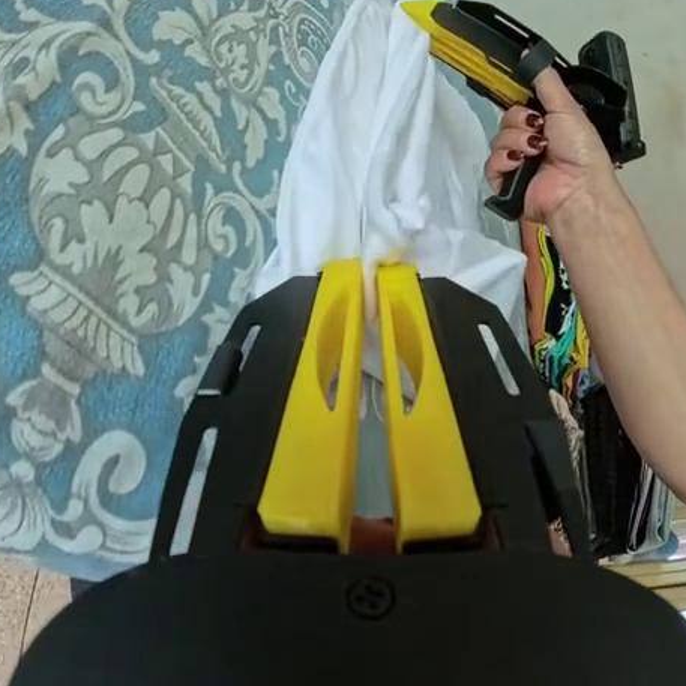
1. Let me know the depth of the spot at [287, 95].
10.5 inches
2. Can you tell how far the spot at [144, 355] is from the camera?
6.3 inches
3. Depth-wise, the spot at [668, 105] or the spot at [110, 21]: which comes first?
The spot at [110, 21]
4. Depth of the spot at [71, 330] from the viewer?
5.2 inches
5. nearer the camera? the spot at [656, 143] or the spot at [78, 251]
The spot at [78, 251]
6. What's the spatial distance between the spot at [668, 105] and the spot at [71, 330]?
66.6 inches
